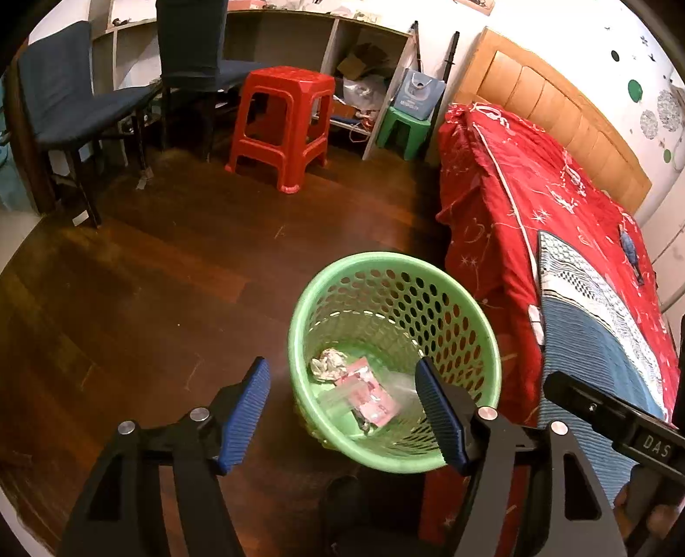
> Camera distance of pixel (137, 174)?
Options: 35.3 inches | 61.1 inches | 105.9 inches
35.3 inches
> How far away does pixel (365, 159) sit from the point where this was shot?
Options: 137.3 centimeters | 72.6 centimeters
137.3 centimeters
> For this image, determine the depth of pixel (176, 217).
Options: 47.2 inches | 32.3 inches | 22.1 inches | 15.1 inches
32.3 inches
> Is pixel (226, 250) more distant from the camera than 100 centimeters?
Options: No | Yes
No
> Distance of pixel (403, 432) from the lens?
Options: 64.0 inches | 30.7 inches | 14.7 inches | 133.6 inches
14.7 inches
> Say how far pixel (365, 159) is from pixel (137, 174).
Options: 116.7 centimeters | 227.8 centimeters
116.7 centimeters
